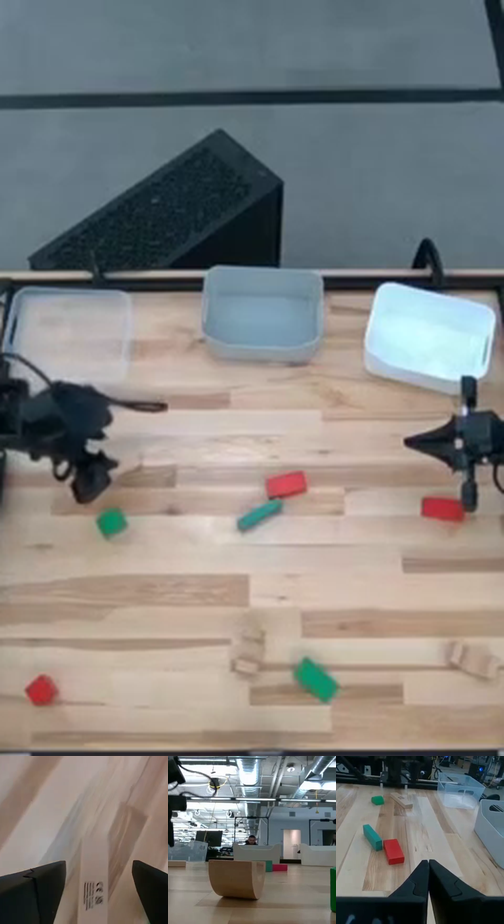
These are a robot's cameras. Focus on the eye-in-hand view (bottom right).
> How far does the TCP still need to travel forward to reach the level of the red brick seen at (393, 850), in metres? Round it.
0.17 metres
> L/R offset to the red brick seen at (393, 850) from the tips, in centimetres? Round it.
5 centimetres left
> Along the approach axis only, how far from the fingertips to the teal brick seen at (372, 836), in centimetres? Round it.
20 centimetres
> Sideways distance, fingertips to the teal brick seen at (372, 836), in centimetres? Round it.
10 centimetres left
